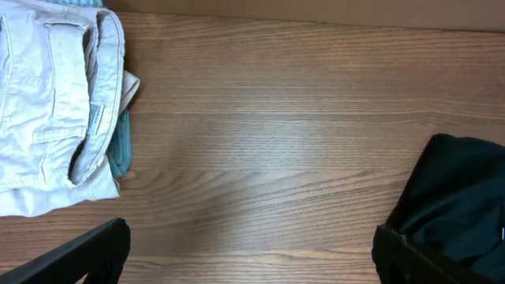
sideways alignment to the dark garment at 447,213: Right: 30.4 cm
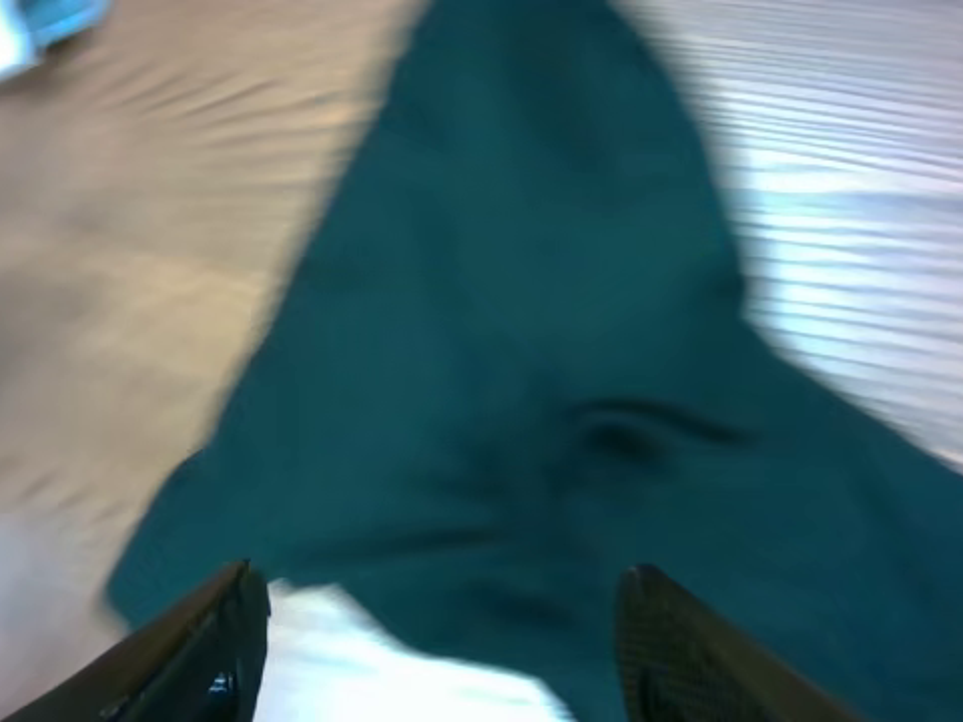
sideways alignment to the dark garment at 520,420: Right: 4.3 cm
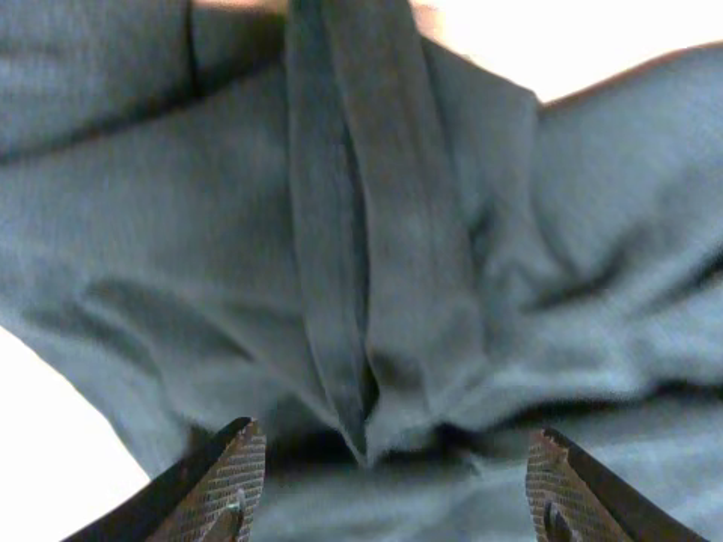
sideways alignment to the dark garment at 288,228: Left: 3.7 cm
